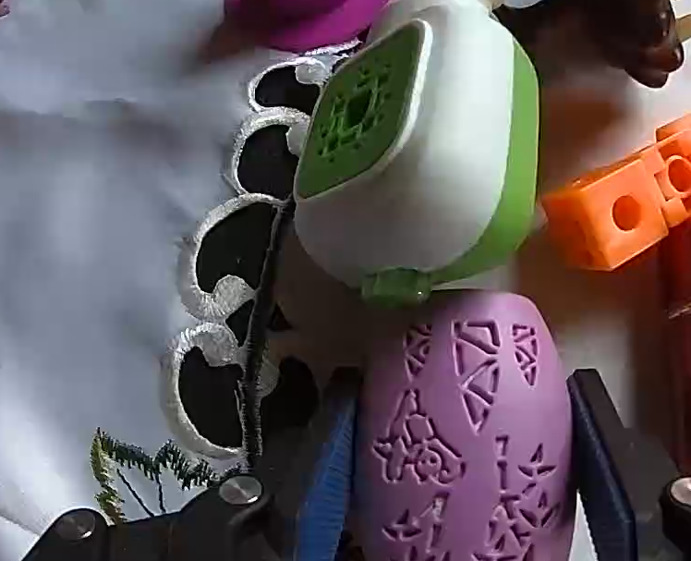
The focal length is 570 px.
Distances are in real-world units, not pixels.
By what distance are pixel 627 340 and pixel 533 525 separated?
0.193ft

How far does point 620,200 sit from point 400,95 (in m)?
0.058

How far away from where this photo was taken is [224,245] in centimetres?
14.3

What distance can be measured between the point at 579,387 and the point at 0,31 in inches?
8.91

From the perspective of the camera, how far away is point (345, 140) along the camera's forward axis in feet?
0.366

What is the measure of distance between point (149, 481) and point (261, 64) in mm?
118

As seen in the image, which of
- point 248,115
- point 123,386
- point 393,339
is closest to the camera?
point 393,339

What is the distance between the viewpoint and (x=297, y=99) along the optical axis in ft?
0.509

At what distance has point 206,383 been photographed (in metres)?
0.132

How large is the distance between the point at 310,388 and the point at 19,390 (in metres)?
0.081

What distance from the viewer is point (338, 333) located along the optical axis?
13.2cm

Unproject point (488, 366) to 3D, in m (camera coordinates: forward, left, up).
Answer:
(0.102, -0.026, -0.016)

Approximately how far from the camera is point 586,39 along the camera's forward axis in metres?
0.145

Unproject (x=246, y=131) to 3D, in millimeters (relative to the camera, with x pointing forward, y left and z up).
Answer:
(152, 28, 40)

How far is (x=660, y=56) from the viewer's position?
4.64 inches

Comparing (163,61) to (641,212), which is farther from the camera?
(163,61)

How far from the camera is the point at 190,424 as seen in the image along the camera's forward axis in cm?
12.9

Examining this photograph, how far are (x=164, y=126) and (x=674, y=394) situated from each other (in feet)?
0.497

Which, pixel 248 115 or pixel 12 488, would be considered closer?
pixel 12 488

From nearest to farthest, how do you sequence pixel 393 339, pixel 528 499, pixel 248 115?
pixel 528 499 → pixel 393 339 → pixel 248 115

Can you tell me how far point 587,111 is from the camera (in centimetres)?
14.8

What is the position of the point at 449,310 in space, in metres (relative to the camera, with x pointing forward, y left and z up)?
(0.110, -0.020, -0.006)

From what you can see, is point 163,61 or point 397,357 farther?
point 163,61
